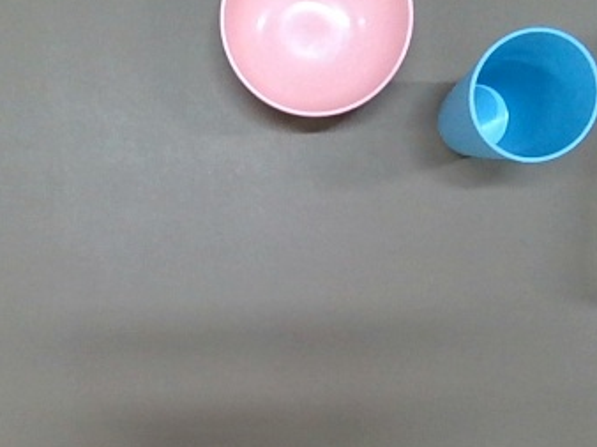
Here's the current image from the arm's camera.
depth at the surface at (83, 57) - 53.1 centimetres
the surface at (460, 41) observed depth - 56.9 centimetres
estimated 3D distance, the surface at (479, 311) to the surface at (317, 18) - 26.4 centimetres
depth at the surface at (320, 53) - 54.6 centimetres
